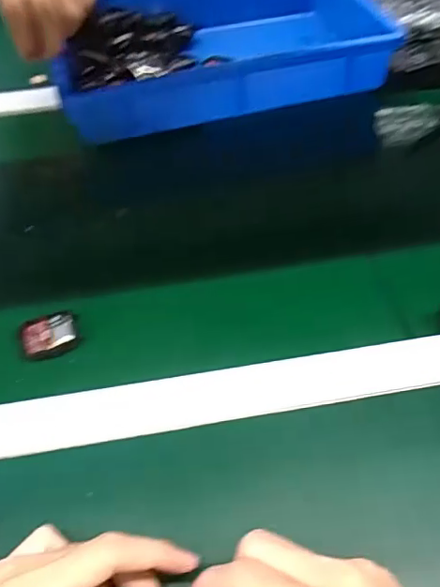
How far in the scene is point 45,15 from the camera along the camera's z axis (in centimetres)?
52.3

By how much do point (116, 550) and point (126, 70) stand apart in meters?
0.529

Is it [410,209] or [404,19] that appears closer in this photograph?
[404,19]

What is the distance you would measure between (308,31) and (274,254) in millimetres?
309

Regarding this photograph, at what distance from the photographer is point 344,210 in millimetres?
674

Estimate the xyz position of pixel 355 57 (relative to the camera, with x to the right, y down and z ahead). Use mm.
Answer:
(148, -255, 594)

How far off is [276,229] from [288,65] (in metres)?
0.188

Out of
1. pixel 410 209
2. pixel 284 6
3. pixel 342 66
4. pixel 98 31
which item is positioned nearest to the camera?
pixel 342 66

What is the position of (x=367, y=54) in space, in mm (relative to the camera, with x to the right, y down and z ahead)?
(161, -258, 594)

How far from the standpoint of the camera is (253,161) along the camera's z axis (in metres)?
0.664

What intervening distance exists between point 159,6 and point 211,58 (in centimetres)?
11.8

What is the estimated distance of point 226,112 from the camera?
60.2cm

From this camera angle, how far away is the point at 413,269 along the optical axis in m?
0.485

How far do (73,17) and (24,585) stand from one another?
0.506 metres

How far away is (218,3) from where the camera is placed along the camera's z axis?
2.395ft

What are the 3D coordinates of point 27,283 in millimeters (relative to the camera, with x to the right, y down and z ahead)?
(-435, -20, 1210)

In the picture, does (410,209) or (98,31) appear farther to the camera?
(410,209)

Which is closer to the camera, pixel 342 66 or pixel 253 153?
pixel 342 66

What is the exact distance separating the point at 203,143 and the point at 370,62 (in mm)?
209

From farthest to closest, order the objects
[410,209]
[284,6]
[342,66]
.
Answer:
[410,209] → [284,6] → [342,66]

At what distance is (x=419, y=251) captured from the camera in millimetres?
481

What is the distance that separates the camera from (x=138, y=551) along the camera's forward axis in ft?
0.845

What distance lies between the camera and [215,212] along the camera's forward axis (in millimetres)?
692
